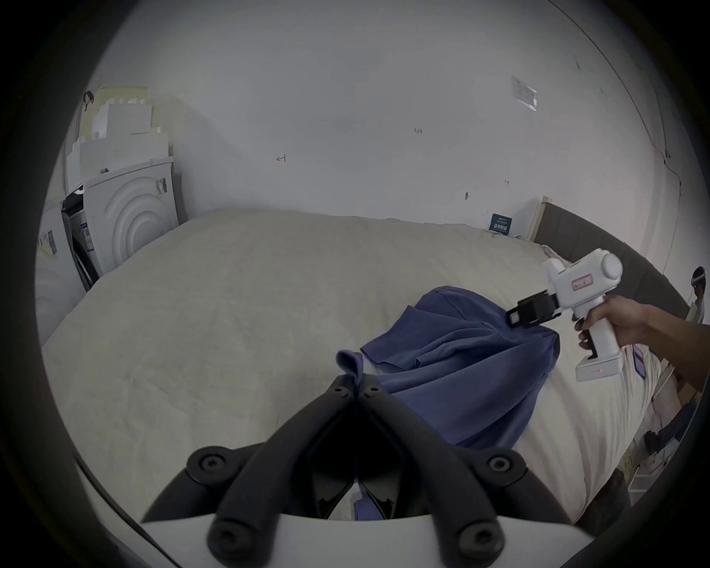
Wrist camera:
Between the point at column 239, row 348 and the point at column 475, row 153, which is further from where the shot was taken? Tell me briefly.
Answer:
The point at column 475, row 153 is the farther one.
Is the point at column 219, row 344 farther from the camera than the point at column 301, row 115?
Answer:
no
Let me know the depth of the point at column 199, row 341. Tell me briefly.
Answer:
The depth is 26.4cm.
